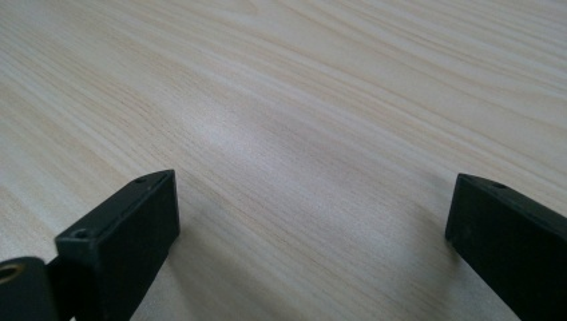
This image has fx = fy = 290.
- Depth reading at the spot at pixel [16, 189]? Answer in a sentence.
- The spot at pixel [16, 189] lies at roughly 11.2 cm from the camera.
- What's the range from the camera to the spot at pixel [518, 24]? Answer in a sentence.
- The spot at pixel [518, 24] is at a depth of 15.2 cm.
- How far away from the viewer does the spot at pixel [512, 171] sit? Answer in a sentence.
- From the lens, the spot at pixel [512, 171] is about 11.6 cm away.
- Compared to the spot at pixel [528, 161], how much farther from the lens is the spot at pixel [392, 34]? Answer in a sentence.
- Along the depth axis, the spot at pixel [392, 34] lies beyond the spot at pixel [528, 161] by 3.1 cm.
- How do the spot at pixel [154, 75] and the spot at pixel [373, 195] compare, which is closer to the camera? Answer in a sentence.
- The nearer to the camera, of the spot at pixel [154, 75] and the spot at pixel [373, 195], is the spot at pixel [373, 195].
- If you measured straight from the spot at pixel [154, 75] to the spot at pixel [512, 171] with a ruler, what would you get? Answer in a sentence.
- The Euclidean distance from the spot at pixel [154, 75] to the spot at pixel [512, 171] measures 16.1 cm.
